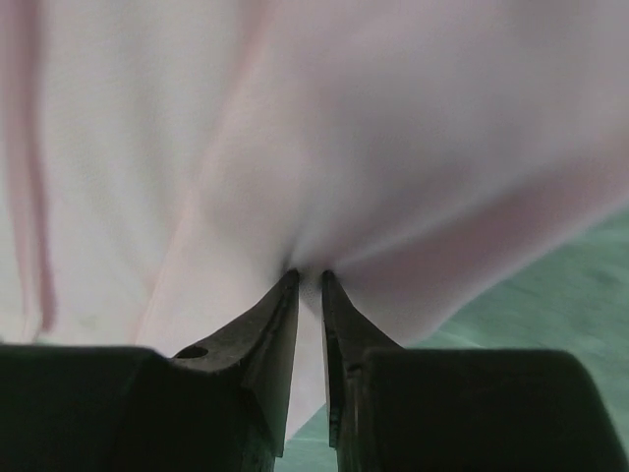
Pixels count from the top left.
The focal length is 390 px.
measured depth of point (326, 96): 101 millimeters
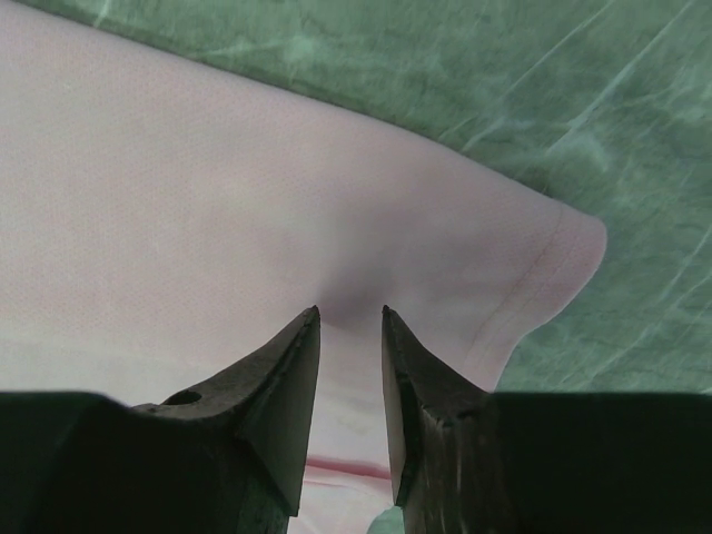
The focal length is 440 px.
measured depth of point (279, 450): 84 millimeters
